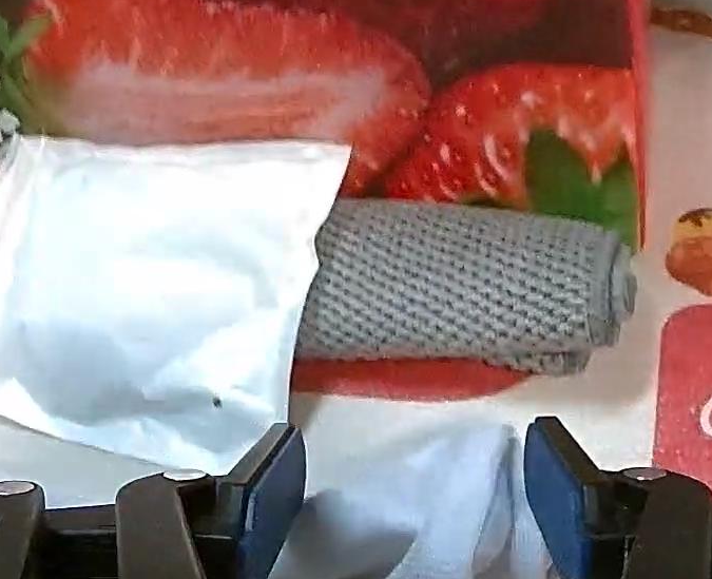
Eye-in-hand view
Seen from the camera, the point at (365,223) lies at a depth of 24.0 cm.
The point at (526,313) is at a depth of 20.4 cm.
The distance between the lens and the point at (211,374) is 23.5 cm.
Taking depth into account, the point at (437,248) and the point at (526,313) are 3.5 cm apart.
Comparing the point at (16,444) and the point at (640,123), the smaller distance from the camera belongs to the point at (640,123).
